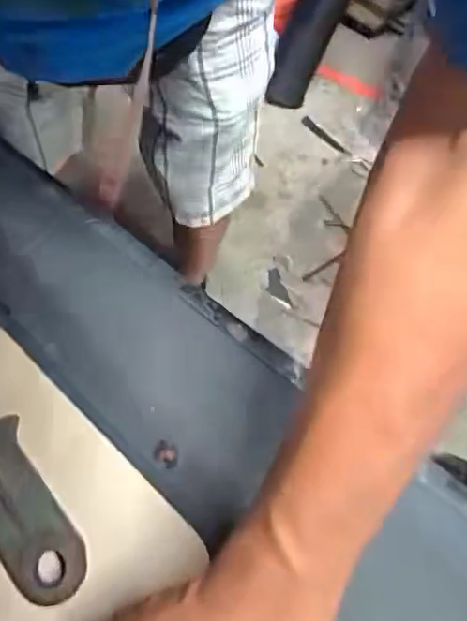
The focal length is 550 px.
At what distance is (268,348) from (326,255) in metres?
0.90

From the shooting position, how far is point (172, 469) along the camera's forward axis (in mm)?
386

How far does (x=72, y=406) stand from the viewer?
1.286 feet

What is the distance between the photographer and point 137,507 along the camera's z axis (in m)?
0.37

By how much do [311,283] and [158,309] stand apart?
0.88 m

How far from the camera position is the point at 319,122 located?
1.43 meters

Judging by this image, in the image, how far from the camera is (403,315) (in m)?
0.23

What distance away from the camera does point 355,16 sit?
61.41 inches

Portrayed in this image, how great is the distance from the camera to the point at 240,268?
1253 millimetres

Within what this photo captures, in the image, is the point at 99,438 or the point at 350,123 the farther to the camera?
the point at 350,123

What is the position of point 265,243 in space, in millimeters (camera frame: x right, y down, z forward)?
(72, -165, 1310)

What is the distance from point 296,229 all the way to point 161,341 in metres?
0.96

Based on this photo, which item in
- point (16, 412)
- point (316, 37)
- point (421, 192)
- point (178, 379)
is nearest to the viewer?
point (421, 192)

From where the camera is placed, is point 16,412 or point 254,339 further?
point 254,339

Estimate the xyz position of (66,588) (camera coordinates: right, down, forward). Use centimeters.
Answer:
(-10.1, 16.1, 34.3)

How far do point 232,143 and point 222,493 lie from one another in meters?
0.46

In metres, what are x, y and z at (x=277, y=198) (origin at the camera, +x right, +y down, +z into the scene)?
(0.103, -0.282, 1.351)

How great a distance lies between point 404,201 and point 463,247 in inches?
1.11

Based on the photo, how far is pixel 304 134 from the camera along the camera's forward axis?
141.1 centimetres

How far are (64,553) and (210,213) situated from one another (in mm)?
549

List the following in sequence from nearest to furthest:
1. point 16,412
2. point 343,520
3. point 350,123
point 343,520, point 16,412, point 350,123

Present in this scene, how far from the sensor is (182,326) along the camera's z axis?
44.0 centimetres

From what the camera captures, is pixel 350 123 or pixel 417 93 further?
pixel 350 123
